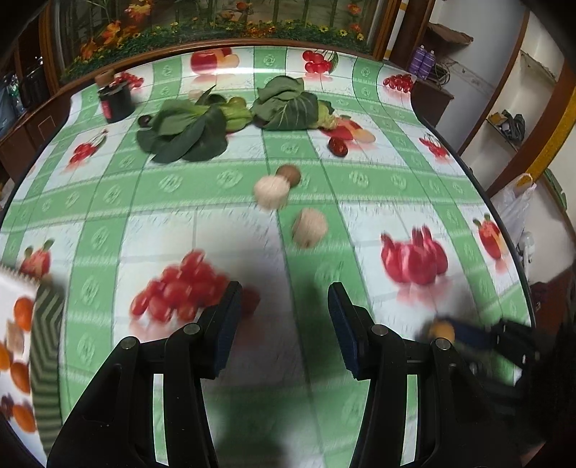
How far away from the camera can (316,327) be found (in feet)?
0.465

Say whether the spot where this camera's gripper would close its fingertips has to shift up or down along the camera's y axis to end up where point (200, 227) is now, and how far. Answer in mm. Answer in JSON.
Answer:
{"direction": "up", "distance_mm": 41}

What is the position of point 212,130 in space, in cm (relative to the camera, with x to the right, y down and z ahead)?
(-8.0, -11.6, 21.6)

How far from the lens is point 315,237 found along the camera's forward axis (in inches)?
6.33

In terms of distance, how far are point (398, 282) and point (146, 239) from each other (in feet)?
0.698

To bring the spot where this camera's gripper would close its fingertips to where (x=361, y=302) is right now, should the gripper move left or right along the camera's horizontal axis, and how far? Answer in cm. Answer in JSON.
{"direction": "right", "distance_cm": 5.7}

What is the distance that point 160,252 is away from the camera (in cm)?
15.3

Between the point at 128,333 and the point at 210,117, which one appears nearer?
the point at 128,333

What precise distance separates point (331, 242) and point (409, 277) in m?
0.078

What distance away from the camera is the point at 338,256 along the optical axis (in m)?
0.173

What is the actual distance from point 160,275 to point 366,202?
19.6 cm

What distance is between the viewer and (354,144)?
267 mm

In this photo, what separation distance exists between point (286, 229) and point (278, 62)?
1.126 ft

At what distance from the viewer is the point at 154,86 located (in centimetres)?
29.4

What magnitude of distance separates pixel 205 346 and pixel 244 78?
0.411 meters

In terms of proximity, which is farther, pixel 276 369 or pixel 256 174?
pixel 256 174

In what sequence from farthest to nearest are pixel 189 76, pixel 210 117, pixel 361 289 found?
pixel 189 76, pixel 210 117, pixel 361 289

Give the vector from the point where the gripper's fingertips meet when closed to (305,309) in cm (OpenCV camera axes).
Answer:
(1.4, 1.6, 1.7)

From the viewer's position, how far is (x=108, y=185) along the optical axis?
17.9 centimetres

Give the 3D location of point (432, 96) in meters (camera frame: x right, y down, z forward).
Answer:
(0.938, -0.890, 0.977)

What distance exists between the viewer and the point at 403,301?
160 millimetres

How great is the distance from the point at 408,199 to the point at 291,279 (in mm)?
168

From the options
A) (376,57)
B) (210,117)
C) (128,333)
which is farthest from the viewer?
(376,57)

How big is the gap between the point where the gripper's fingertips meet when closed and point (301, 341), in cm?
3.8

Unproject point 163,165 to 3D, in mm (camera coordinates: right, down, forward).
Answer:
(-128, -74, 201)

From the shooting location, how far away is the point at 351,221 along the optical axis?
0.194 m

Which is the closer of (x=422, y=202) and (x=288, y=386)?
(x=288, y=386)
